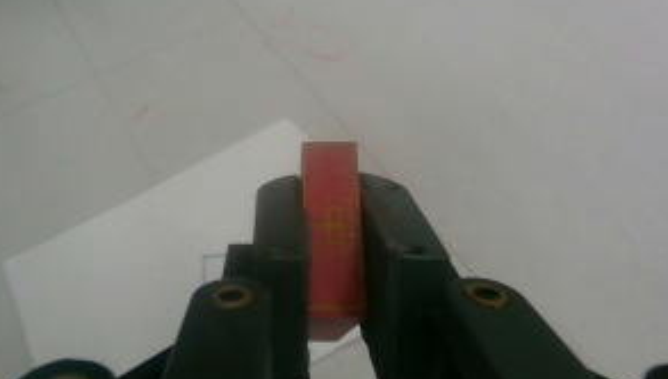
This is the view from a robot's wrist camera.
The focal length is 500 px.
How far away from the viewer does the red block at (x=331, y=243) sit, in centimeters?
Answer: The red block at (x=331, y=243) sits about 9.2 centimeters away.
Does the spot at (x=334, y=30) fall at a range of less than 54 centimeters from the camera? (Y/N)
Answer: Y
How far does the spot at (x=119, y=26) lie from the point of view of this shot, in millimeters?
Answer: I'd say 280 millimeters.
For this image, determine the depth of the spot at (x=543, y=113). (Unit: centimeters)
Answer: The depth is 25.3 centimeters.
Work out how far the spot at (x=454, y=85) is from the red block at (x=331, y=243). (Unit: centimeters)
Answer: Straight line: 19.1 centimeters.
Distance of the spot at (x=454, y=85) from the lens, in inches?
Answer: The spot at (x=454, y=85) sits about 10.3 inches away.
